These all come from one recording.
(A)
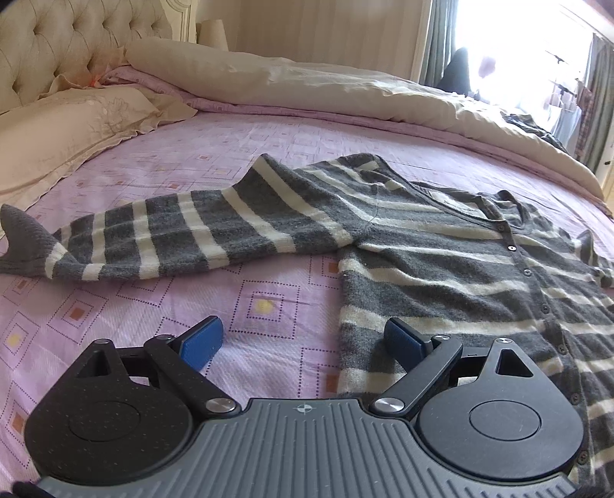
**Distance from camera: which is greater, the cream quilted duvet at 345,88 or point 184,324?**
The cream quilted duvet at 345,88.

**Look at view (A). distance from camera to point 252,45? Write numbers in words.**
One thousand eight hundred fifty millimetres.

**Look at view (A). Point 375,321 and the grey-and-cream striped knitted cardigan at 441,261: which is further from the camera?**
The grey-and-cream striped knitted cardigan at 441,261.

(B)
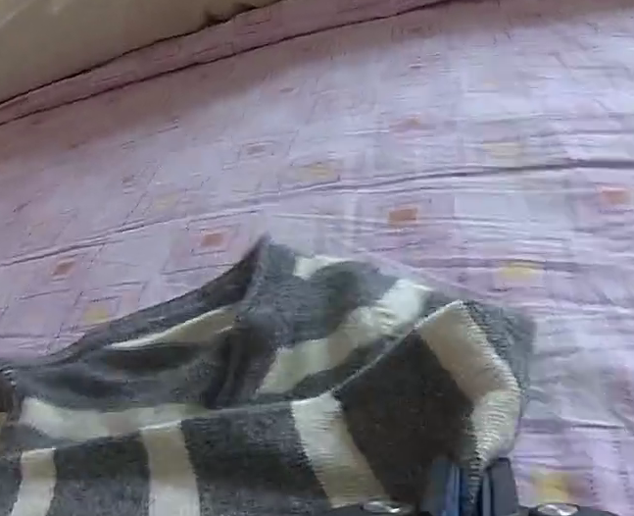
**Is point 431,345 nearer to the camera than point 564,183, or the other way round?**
Point 431,345.

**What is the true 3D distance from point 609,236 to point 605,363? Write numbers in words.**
Sixty millimetres.

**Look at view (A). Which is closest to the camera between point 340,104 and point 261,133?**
Point 261,133.

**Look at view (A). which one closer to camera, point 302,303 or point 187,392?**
Point 187,392.

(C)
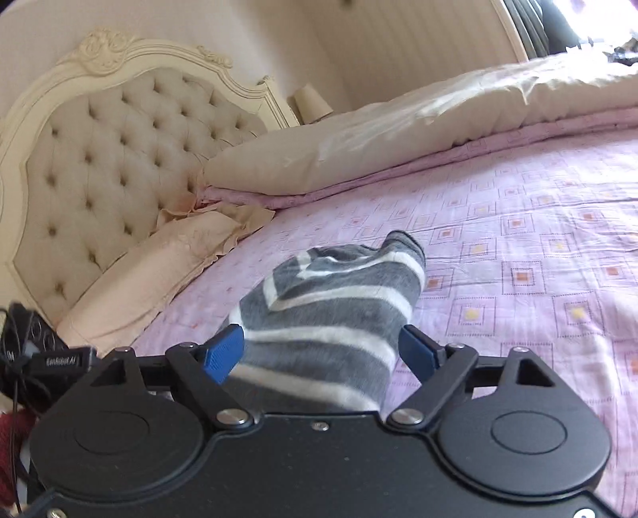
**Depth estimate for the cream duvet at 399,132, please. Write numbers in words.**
Five hundred thirty-seven millimetres.

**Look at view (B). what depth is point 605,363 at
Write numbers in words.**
One hundred eighty-three millimetres.

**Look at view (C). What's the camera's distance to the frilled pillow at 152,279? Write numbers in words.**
Five hundred eighty-four millimetres.

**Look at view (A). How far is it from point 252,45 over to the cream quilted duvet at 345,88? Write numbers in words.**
One thousand nine hundred twenty-nine millimetres.

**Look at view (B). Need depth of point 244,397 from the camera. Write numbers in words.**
One hundred ninety-eight millimetres.

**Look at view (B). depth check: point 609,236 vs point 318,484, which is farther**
Point 609,236.

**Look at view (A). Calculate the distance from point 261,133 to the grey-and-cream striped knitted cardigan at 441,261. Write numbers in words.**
Three hundred sixty-eight millimetres.

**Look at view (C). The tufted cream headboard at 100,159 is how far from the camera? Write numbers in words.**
Seven hundred sixty millimetres.

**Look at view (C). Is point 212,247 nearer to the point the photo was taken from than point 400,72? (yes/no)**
Yes.

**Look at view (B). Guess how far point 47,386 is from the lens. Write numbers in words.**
Two hundred thirty-one millimetres.

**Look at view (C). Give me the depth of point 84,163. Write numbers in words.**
Seven hundred thirteen millimetres.

